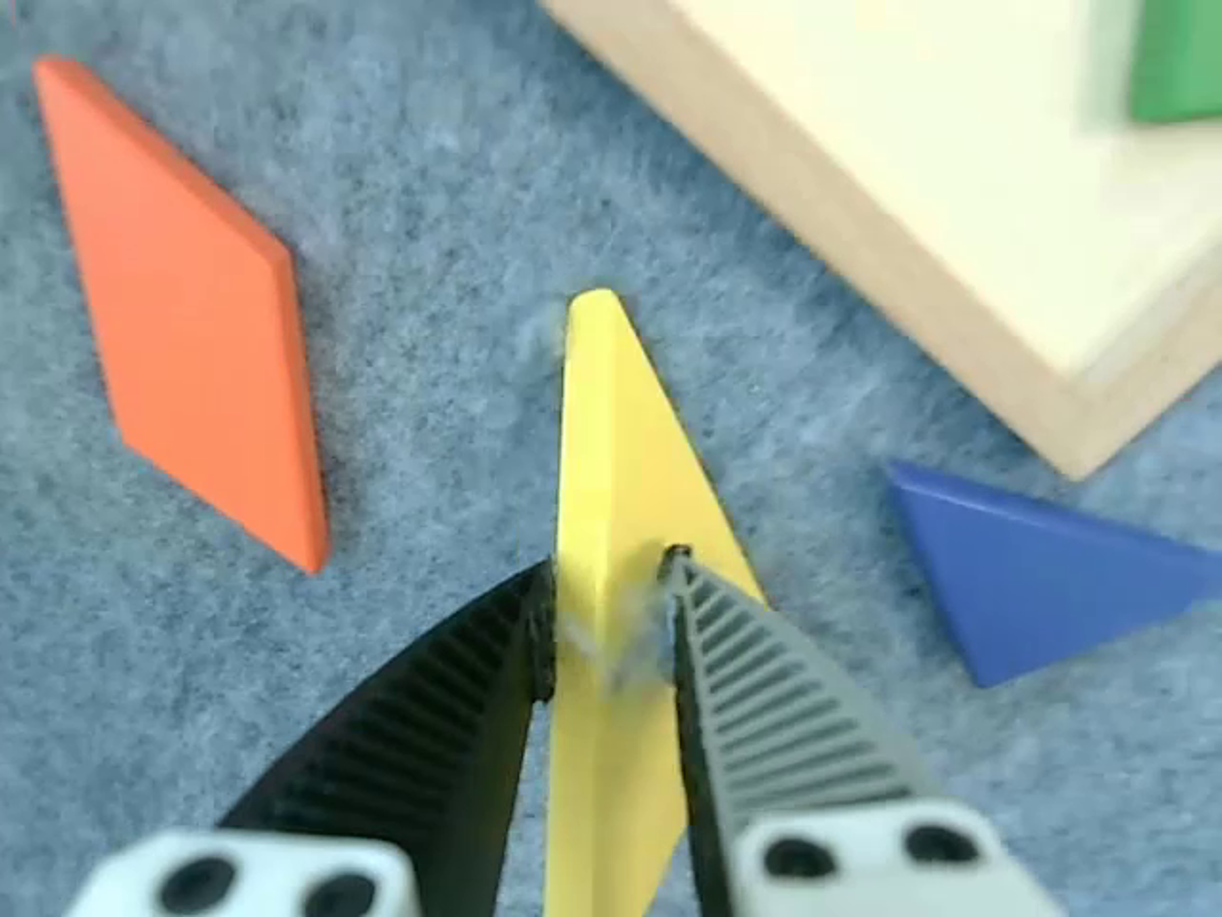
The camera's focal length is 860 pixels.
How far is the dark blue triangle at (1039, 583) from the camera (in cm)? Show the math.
Actual span ≈ 3.1 cm
Edges: (1013, 677), (1062, 506)
Span in pixels = √((1062 - 1013)² + (677 - 506)²) = 178 px
Depth = focal length × actual span / span in pixels = 860 × 3.1 / 178 = 15.0 cm
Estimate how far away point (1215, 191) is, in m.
0.121
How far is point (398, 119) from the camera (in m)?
0.114
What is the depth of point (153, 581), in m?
0.142
